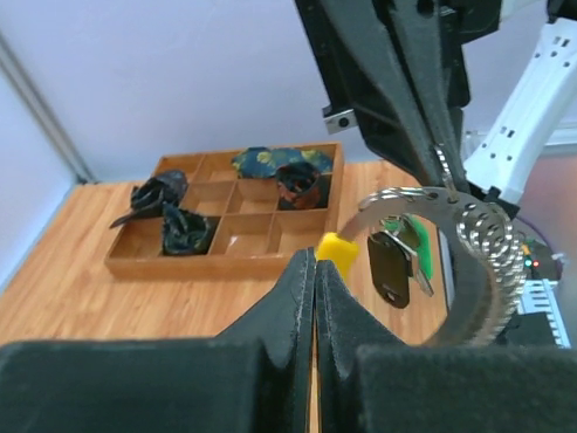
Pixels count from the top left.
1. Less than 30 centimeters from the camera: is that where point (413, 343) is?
No
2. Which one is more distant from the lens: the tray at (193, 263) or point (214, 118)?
Point (214, 118)
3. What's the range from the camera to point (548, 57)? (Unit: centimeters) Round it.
46 centimeters
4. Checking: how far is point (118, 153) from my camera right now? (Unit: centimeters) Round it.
97 centimeters
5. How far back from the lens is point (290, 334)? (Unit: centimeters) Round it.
8 centimeters
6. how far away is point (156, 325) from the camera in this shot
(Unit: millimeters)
662 millimeters
